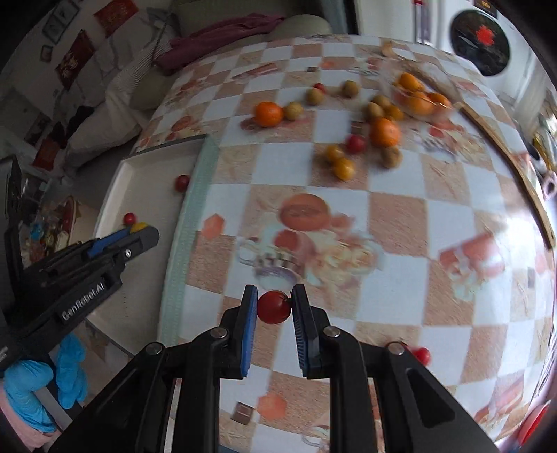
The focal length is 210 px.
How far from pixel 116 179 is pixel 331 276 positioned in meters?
0.379

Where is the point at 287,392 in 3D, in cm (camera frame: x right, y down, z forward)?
(1.3, 14.6, 16.4)

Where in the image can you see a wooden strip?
(515,167)

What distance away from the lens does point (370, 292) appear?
0.174 m

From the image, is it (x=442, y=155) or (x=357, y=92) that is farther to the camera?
(x=357, y=92)

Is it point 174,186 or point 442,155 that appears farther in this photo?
point 174,186

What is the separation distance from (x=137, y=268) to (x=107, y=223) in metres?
0.129

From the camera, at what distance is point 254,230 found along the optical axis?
225mm

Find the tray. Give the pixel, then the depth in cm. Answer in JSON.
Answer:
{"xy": [146, 195], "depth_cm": 29.2}

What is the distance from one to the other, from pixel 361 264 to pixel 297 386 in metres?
0.130

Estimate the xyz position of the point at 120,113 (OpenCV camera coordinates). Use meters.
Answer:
(-0.927, -0.757, 0.892)

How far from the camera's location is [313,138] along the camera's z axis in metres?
0.241

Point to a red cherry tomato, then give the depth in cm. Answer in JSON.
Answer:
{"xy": [273, 307], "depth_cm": 11.4}

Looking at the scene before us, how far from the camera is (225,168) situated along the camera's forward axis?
264mm

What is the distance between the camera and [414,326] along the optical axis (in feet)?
0.499

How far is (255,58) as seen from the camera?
0.352 metres

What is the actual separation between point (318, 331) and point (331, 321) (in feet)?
0.363

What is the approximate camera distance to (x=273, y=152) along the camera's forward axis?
0.822 ft

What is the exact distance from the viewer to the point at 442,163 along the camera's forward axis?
18.4cm

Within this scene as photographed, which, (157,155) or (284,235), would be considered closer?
(284,235)
